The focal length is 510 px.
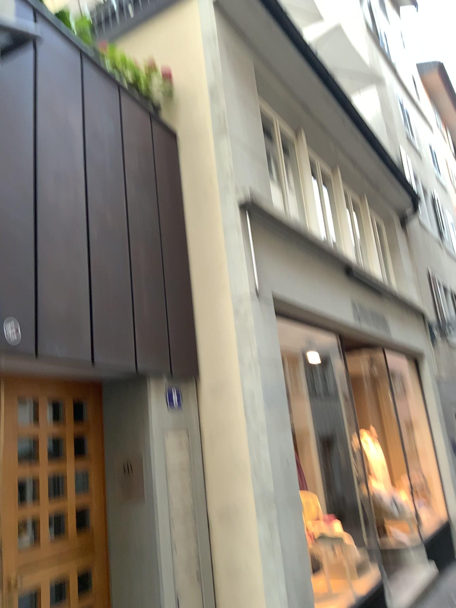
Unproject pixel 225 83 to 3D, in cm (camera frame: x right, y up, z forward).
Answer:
(-3, 208, 483)

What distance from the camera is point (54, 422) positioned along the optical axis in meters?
3.27

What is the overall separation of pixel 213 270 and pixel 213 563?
7.35ft

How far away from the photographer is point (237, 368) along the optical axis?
3.96 meters

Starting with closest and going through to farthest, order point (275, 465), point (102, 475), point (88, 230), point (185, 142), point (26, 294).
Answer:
point (26, 294) < point (88, 230) < point (102, 475) < point (275, 465) < point (185, 142)

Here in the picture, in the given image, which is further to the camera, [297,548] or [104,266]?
[297,548]

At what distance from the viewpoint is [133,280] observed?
3557mm

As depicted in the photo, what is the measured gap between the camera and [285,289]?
15.1 feet

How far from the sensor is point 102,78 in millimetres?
3791

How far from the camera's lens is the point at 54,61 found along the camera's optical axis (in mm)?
3277

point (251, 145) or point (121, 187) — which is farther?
point (251, 145)

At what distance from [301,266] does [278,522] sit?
2.34 m

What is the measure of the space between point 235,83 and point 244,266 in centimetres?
198

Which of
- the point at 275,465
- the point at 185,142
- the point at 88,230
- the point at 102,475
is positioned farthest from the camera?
the point at 185,142

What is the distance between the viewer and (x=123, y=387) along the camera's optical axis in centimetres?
362

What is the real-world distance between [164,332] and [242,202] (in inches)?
54.3

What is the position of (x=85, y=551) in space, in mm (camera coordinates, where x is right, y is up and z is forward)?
(-924, -1602, 3279)

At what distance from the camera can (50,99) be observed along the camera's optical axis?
3158 mm

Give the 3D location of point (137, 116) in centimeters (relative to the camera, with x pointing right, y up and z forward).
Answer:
(-74, 150, 412)

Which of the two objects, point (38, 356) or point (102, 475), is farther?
point (102, 475)

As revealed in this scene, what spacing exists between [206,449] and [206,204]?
2.05 metres

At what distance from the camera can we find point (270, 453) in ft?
12.4

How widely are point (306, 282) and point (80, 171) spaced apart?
2449 mm
